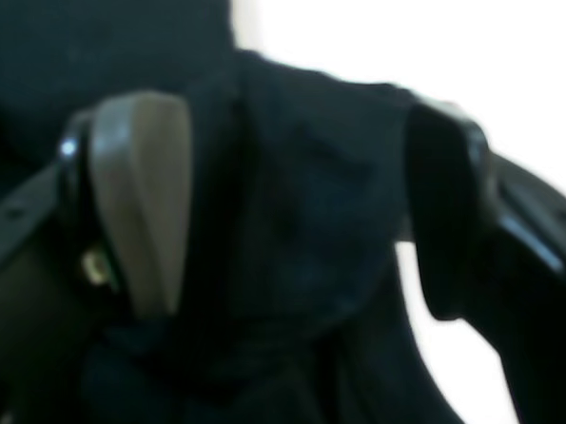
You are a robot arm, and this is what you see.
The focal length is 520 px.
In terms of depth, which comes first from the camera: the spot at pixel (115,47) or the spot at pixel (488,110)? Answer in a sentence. The spot at pixel (115,47) is closer to the camera.
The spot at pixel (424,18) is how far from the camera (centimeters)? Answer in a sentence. The camera is 22 centimetres from the spot at pixel (424,18).
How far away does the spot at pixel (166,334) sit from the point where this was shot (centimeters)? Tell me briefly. 16 centimetres.
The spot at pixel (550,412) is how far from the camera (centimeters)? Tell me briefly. Roughly 7 centimetres.
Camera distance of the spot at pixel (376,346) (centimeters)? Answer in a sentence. It's 17 centimetres away.
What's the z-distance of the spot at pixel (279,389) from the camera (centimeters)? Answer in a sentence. It's about 16 centimetres away.
